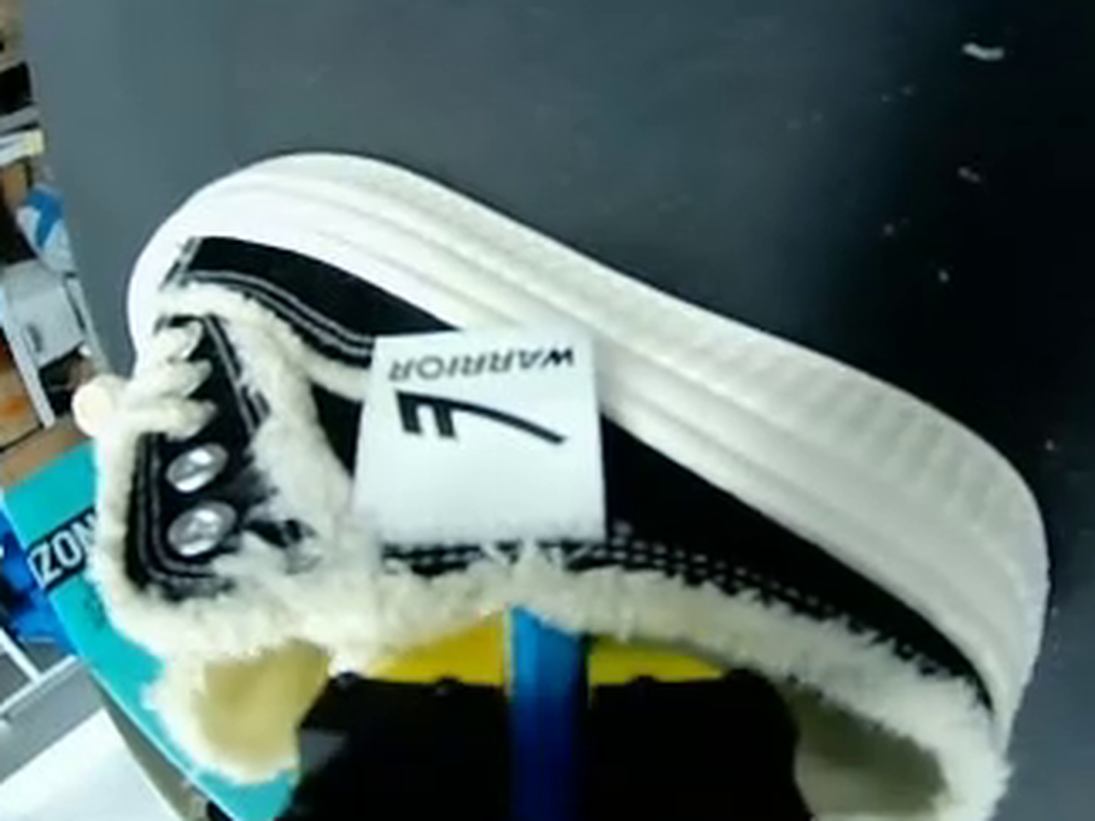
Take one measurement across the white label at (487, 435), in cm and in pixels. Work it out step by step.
Real size ≈ 3.6 cm
Opposite edges: (363, 435), (599, 435)
Size in pixels = 599 - 363 = 236 px
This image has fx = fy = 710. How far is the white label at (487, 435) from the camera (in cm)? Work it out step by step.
Distance = focal length · real size / size in pixels = 710 · 3.6 / 236 = 10.8 cm
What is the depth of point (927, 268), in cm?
9.8
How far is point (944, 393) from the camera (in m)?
0.104
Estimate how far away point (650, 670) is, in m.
0.079
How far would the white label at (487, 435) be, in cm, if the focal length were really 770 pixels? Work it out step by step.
Distance = focal length · real size / size in pixels = 770 · 3.6 / 236 = 11.7 cm
